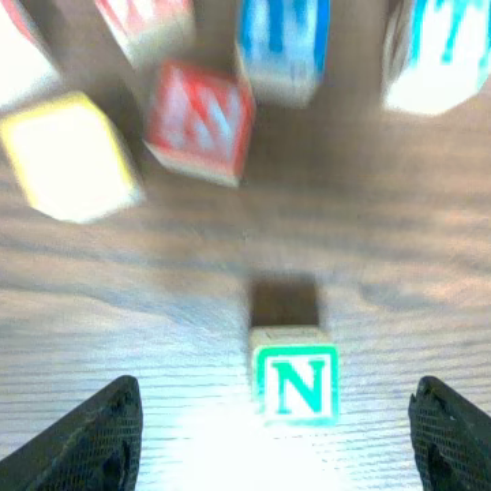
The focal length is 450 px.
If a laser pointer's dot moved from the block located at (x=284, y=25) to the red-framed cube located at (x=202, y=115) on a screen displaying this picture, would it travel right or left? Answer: left
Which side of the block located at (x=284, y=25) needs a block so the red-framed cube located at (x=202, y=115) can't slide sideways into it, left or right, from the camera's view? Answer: left
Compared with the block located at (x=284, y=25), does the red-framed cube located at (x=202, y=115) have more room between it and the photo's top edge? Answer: yes
